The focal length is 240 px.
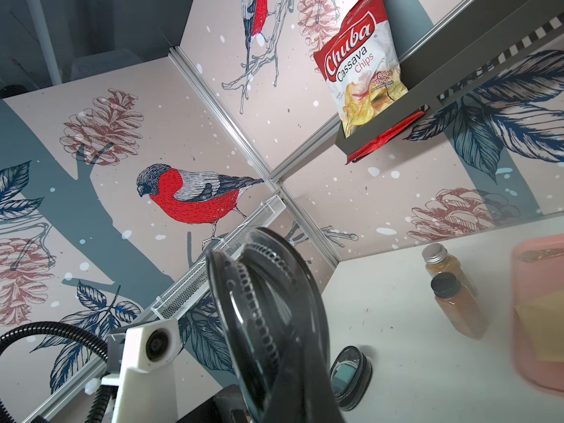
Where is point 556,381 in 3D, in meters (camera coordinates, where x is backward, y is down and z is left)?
(-0.273, 0.202, -0.348)

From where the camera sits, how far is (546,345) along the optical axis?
11.50 inches

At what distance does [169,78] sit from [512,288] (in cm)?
105.0

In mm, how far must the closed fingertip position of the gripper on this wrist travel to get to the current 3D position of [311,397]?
31

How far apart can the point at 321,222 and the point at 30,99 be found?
0.87 m

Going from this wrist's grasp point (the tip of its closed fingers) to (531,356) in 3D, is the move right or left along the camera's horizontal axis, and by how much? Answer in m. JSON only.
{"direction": "right", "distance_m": 0.343}

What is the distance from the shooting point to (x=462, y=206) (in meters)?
0.57

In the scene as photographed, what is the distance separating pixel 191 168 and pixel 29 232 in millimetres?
381

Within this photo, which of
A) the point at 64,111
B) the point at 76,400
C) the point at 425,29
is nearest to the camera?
the point at 425,29

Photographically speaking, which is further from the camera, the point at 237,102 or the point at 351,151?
the point at 237,102

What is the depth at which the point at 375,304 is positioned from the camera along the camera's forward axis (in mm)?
609

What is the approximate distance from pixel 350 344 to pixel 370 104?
1.673ft

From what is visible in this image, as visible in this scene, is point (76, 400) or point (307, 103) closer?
point (76, 400)

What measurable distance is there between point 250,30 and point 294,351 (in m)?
0.79

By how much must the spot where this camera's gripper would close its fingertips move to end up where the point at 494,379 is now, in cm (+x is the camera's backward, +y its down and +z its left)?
(-22.6, 17.9, -30.2)

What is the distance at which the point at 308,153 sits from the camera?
72.5 centimetres

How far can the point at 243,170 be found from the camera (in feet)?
2.91

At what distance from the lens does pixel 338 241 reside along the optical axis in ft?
3.02

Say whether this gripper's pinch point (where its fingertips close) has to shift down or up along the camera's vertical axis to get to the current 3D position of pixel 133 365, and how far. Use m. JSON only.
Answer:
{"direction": "down", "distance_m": 0.053}

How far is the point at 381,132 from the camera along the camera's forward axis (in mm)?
439

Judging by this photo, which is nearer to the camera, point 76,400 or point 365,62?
point 365,62

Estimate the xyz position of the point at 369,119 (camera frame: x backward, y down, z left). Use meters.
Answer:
(-0.441, -0.164, -0.169)

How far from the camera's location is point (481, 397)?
31.9 cm

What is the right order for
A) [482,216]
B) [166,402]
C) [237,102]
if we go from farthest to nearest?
1. [237,102]
2. [482,216]
3. [166,402]

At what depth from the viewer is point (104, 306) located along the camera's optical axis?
589 millimetres

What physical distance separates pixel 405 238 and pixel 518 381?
0.45 m

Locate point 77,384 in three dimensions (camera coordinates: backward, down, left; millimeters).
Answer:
(-507, 318, 400)
